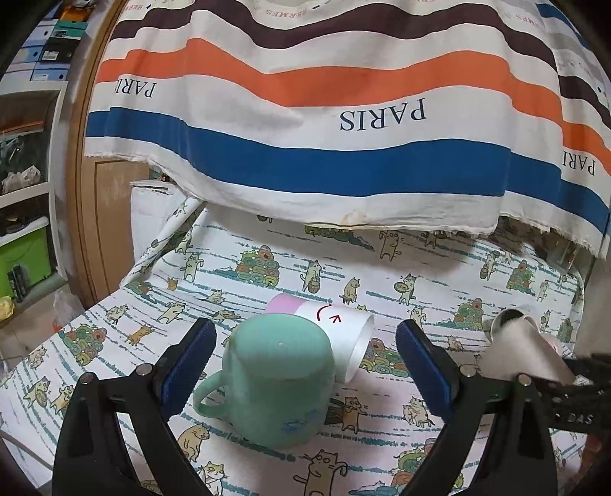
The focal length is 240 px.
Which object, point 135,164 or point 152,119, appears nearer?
point 152,119

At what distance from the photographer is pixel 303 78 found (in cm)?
27.1

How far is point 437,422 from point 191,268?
42.0cm

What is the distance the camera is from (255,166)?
28.4cm

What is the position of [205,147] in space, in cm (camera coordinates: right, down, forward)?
(-13.2, -14.4, 27.0)

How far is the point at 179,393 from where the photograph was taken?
6.9cm

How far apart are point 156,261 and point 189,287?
76 mm

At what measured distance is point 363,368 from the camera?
24.4cm

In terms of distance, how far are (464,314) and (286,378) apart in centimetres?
37.7

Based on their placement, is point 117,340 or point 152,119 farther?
point 152,119

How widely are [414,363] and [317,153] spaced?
0.27 m

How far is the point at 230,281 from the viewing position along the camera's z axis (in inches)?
14.89

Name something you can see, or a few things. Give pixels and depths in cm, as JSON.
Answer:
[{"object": "cat-print cloth", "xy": [115, 362], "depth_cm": 17.4}, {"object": "teal mug", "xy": [277, 382], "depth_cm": 12.3}]

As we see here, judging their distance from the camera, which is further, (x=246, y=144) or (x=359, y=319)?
(x=246, y=144)

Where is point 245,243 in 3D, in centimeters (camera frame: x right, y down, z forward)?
(-9.6, -1.8, 37.7)

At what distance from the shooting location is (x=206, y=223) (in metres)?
0.36

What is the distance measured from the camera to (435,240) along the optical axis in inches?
12.92

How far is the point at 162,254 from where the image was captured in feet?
1.13
